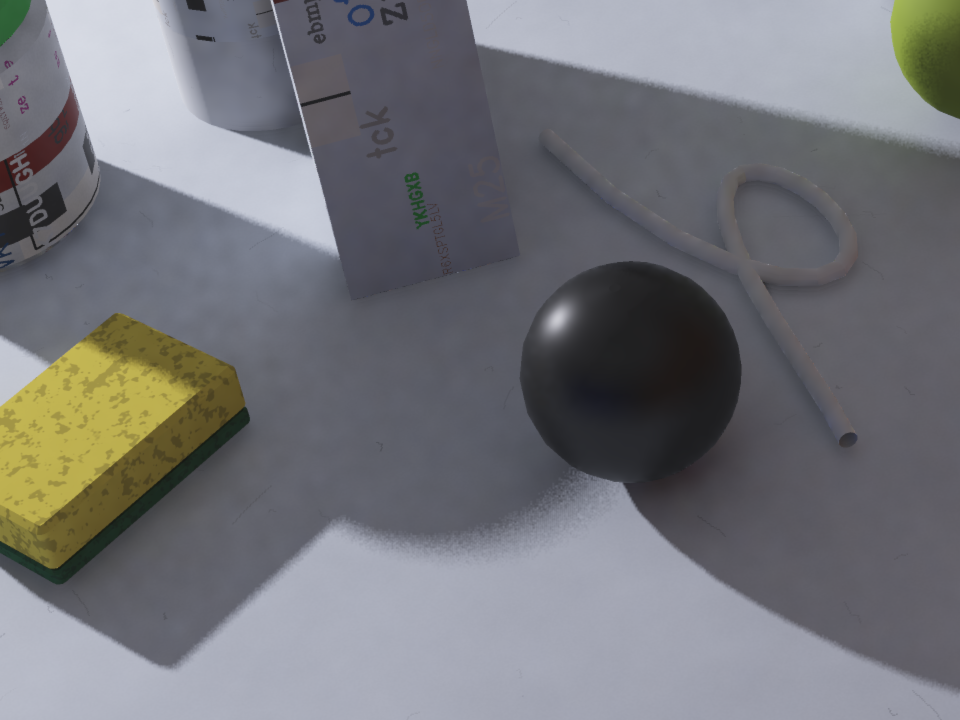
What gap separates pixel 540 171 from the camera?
1.029 meters

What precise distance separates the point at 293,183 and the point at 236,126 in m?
0.043

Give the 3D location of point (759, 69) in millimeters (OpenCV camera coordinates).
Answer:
(99, -103, 1052)

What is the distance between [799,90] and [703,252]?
3.79 inches

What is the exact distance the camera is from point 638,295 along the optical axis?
0.867 metres

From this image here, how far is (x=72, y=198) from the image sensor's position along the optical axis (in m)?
1.036

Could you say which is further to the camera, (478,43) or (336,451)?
(478,43)

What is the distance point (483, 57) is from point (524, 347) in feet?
0.743

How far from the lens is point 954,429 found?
897 mm

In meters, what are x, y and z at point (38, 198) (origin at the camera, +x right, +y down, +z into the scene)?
(-0.153, -0.056, 1.022)

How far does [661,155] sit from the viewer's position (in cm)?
102.4

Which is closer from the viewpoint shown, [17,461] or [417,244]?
[17,461]

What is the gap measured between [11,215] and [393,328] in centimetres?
14.4

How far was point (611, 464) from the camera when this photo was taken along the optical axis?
0.874 m

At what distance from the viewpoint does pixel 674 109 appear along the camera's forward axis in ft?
3.420

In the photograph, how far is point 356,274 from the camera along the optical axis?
986 mm

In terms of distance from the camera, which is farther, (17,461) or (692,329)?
(17,461)
